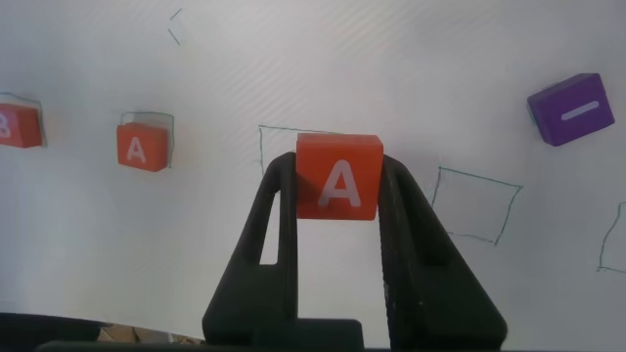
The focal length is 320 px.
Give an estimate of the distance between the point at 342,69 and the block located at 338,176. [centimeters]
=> 10.9 cm.
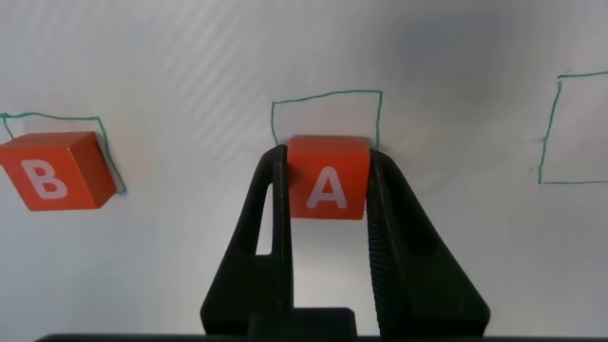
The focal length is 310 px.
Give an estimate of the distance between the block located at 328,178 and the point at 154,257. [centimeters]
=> 10.5 cm.
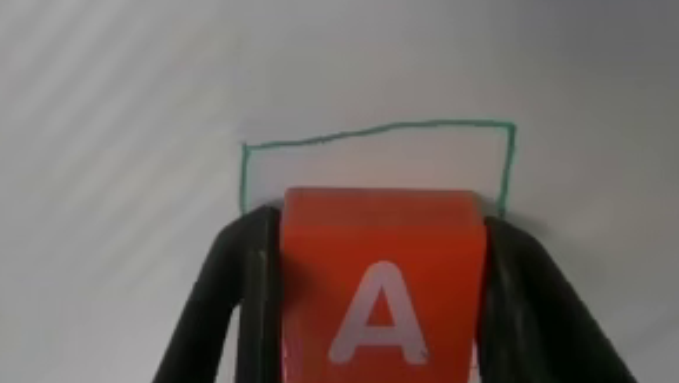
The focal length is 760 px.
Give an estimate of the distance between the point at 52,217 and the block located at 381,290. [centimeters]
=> 5.5 cm.
